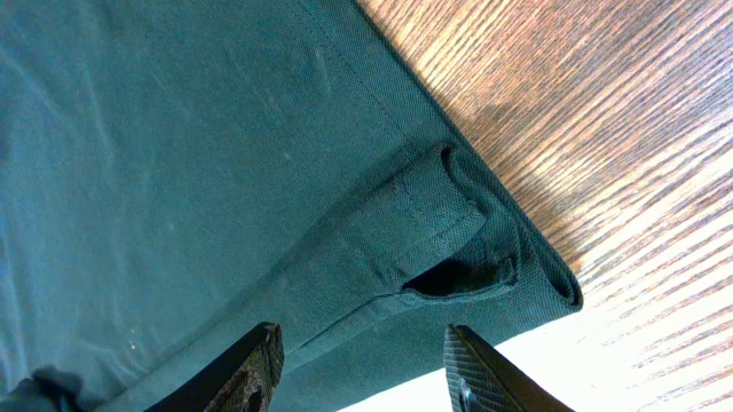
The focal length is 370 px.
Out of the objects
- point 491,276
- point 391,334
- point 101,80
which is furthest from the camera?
point 101,80

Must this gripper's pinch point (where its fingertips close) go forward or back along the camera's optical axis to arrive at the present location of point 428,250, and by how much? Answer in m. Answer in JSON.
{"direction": "forward", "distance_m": 0.053}

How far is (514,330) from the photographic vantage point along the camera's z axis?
0.15 meters

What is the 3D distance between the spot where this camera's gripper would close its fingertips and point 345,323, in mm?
93

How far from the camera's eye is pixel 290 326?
203 mm

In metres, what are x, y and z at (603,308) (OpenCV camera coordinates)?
(0.086, 0.037, 0.133)

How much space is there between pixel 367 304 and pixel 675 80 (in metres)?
0.14

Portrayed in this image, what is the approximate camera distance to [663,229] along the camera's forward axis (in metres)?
0.12

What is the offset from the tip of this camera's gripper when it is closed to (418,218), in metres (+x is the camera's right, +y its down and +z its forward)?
(0.022, -0.030, 0.051)

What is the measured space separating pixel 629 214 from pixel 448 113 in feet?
0.22

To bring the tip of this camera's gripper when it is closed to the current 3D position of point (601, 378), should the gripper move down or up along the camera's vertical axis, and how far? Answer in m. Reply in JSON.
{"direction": "down", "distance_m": 0.032}

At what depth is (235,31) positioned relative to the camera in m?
0.16

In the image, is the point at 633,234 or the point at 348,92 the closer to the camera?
the point at 633,234

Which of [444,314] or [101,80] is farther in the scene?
[101,80]

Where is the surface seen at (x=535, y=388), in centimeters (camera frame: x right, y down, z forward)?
(2.9, 3.1, 6.2)

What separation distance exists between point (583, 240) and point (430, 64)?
82 millimetres

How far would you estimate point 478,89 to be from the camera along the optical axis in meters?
0.13

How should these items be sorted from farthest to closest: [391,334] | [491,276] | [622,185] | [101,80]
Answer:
[101,80] > [391,334] > [491,276] > [622,185]

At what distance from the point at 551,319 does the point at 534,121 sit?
74 mm

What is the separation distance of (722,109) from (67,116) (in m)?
0.32

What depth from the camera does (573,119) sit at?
119 millimetres

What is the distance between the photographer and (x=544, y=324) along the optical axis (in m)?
0.14

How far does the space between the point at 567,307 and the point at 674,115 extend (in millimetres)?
70

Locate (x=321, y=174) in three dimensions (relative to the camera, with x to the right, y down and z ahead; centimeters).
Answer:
(-1.9, -1.3, 16.5)

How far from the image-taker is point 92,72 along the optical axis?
209 mm

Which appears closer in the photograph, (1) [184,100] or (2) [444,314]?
(2) [444,314]

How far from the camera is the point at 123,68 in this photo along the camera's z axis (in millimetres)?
198
